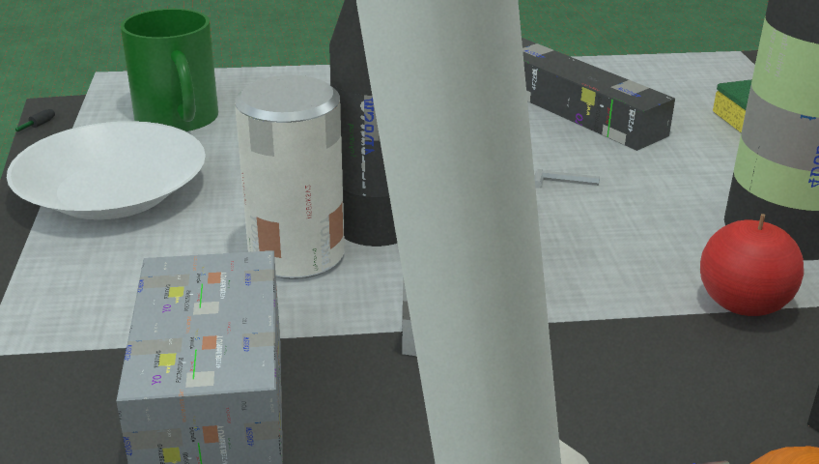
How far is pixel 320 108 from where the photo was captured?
609 millimetres

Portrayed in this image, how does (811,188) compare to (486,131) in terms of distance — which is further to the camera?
(811,188)

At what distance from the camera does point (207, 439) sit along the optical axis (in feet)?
1.599

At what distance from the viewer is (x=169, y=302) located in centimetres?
53.5

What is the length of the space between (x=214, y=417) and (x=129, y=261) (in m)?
0.234

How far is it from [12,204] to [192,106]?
0.159 m

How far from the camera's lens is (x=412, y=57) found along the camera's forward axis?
0.236 m

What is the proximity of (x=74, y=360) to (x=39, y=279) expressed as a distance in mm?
96

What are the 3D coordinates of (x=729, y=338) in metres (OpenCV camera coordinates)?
(0.198, 0.066, 0.615)

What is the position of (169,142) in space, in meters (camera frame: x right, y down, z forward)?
(-0.193, -0.072, 0.798)

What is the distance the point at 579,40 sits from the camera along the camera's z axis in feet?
8.988

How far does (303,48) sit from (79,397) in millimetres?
2183

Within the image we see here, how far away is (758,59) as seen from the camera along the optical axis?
0.664 meters

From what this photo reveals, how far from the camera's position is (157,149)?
799 mm

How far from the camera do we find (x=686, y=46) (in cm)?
270.4

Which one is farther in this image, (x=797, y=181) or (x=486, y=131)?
(x=797, y=181)

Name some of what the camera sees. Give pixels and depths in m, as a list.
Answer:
- box (204, 362): 0.492 m
- hex key (564, 178): 0.781 m

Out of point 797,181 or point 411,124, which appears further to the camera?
point 797,181
